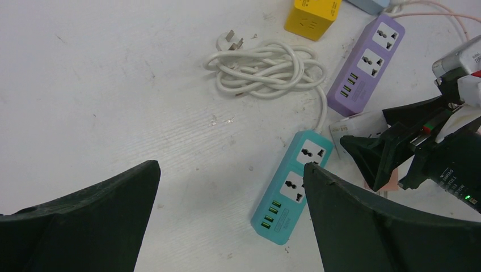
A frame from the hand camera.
### Which half of a mirrored copy of this photo contains the purple power strip, right or left?
left

### Want the purple power strip closer to the image centre? Push it from which side, right or left?
right

